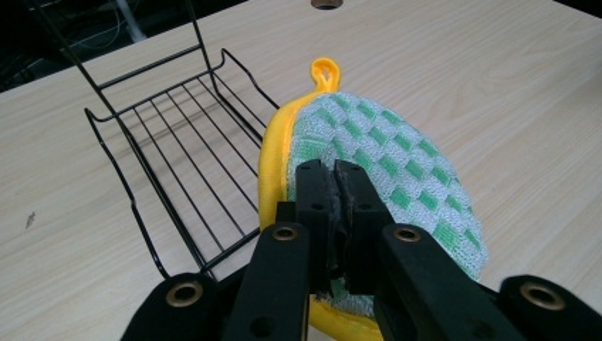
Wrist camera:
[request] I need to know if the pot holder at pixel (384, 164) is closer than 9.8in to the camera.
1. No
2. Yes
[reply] 2
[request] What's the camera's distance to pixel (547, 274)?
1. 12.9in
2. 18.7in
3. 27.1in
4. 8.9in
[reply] 4
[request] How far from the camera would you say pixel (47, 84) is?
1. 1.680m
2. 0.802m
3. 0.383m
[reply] 3
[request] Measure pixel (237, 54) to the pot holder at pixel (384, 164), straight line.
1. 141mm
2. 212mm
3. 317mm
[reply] 3
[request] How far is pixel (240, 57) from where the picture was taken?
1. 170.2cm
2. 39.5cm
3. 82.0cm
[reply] 2
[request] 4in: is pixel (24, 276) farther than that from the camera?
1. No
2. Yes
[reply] 2
